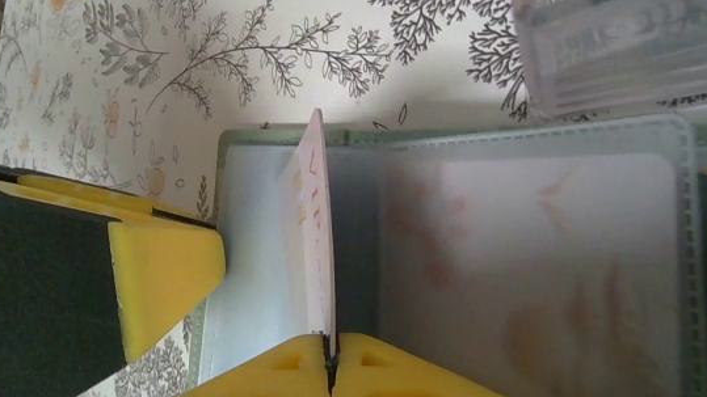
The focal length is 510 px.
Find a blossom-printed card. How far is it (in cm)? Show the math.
Location: (531, 270)
Endpoints: (379, 315), (678, 318)
Size in the image = sqrt((678 - 379)^2 + (318 - 315)^2) = 299 px
Real size ≈ 5.9 cm
Distance = focal length * real size / size in the image = 510 * 5.9 / 299 = 10.1 cm
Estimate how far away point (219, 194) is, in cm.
17.4
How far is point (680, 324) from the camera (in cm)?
7.9
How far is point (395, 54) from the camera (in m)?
0.12
